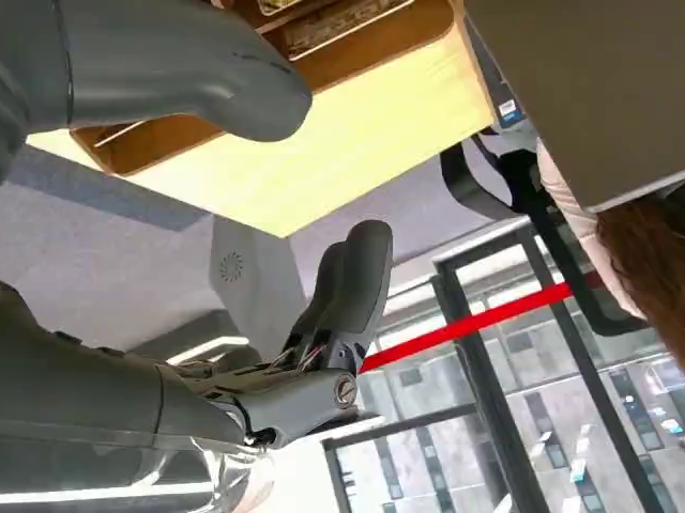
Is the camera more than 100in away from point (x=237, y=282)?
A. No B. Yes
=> A
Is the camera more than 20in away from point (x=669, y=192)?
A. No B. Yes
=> B
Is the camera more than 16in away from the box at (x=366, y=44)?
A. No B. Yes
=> A
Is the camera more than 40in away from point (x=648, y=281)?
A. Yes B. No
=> B
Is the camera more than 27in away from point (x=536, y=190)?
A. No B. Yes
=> B
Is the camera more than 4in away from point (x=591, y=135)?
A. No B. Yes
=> B
